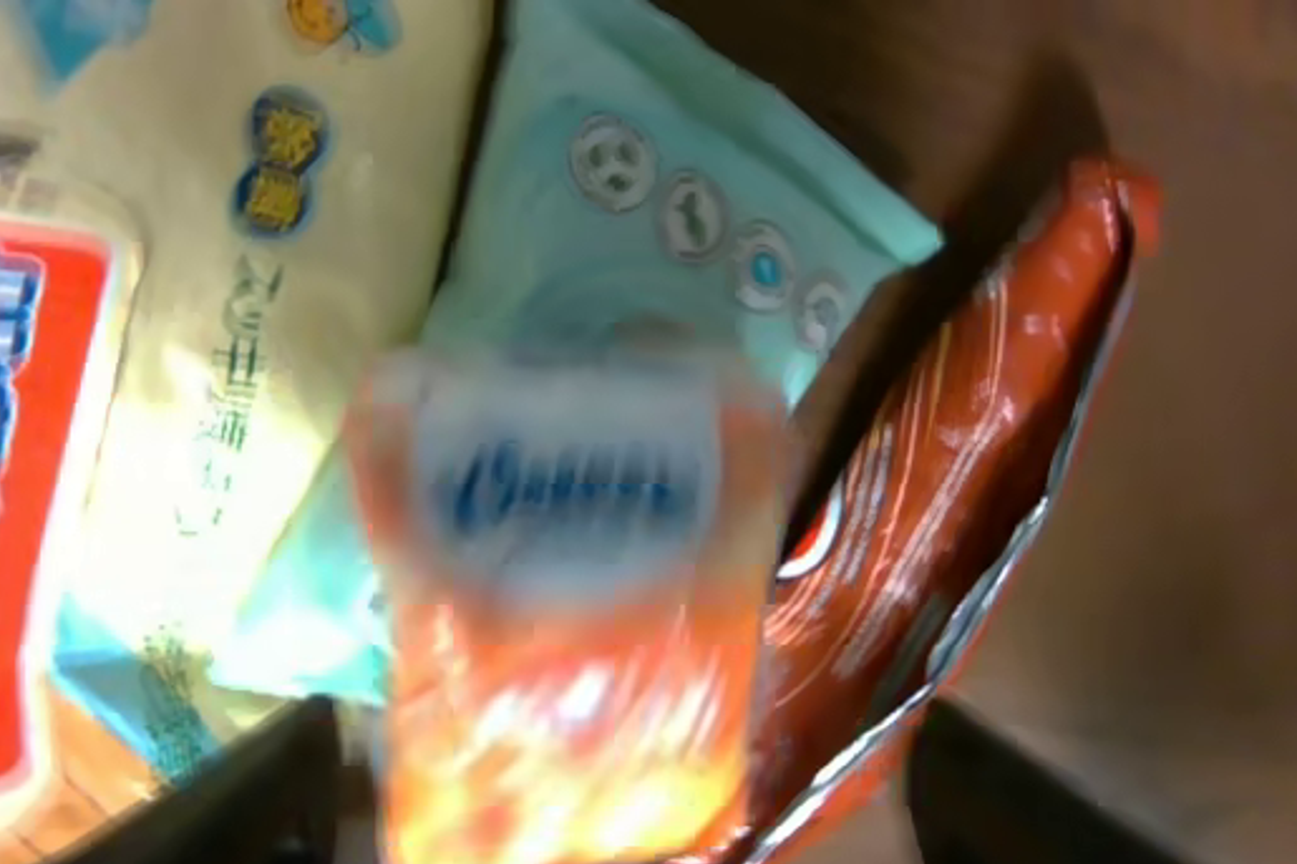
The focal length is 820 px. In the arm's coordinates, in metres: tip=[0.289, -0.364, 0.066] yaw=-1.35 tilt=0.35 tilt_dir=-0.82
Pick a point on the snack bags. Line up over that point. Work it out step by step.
Snack bags: at (212, 379)
Going straight down, the gripper lands at: (598, 715)
Offset right in the image: about -0.044 m
Offset up in the image: about 0.038 m
Image right, in the arm's axes = (cos(yaw), sin(yaw)) = (cos(-1.35), sin(-1.35)) = (0.219, -0.976)
Image up, in the arm's axes = (-sin(yaw), cos(yaw)) = (0.976, 0.219)
Move = offset right * image right + offset up * image up = -0.044 * (0.219, -0.976) + 0.038 * (0.976, 0.219) = (0.027, 0.051) m
New position = tip + move = (0.289, -0.364) + (0.027, 0.051) = (0.316, -0.313) m
Distance to move = sqrt(0.027^2 + 0.051^2) = 0.058 m
Lined up to begin with (within 0.02 m)? 0.058 >= 0.02, so no
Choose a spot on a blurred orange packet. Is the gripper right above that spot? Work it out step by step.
Blurred orange packet: at (565, 630)
Going straight down, the gripper lands at: (598, 715)
Offset right in the image: about -0.004 m
Offset up in the image: about 0.011 m
Image right, in the arm's axes = (cos(yaw), sin(yaw)) = (cos(-1.35), sin(-1.35)) = (0.219, -0.976)
Image up, in the arm's axes = (-sin(yaw), cos(yaw)) = (0.976, 0.219)
Move = offset right * image right + offset up * image up = -0.004 * (0.219, -0.976) + 0.011 * (0.976, 0.219) = (0.010, 0.006) m
New position = tip + move = (0.289, -0.364) + (0.010, 0.006) = (0.299, -0.358) m
Distance to move = sqrt(0.010^2 + 0.006^2) = 0.012 m
Lined up (within 0.02 m)? 0.012 < 0.02, so yes
